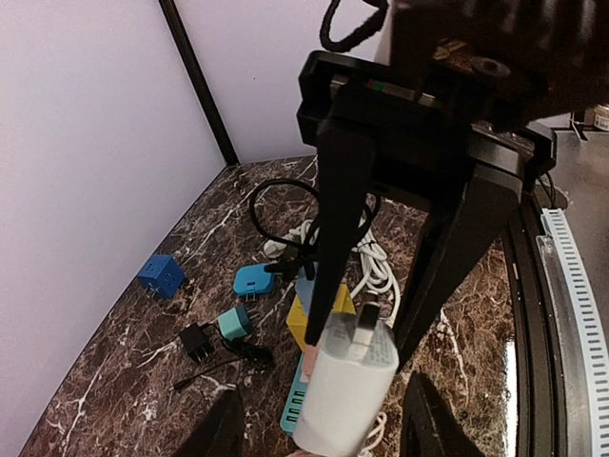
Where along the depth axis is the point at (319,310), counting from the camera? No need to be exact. About 0.11 m.
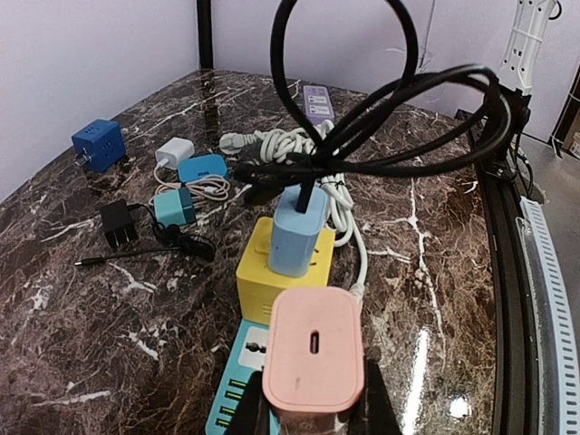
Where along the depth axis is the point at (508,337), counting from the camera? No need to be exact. About 0.25 m.
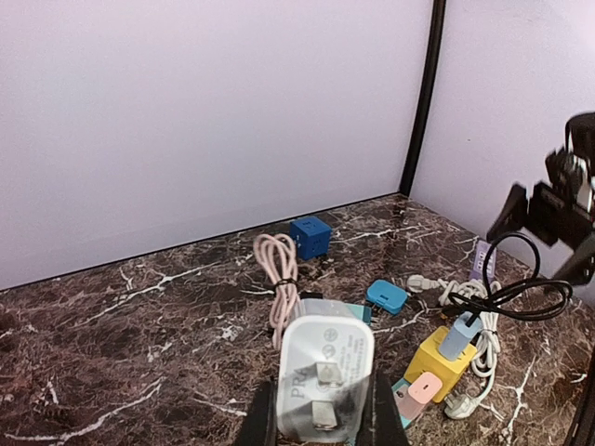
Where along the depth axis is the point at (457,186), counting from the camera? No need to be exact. About 0.88 m.
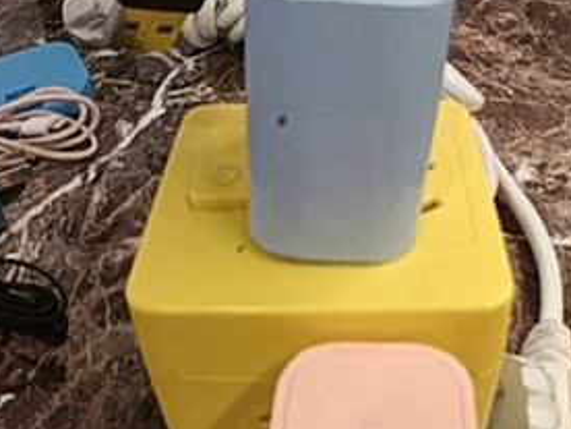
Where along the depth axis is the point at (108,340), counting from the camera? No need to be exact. About 0.21 m.
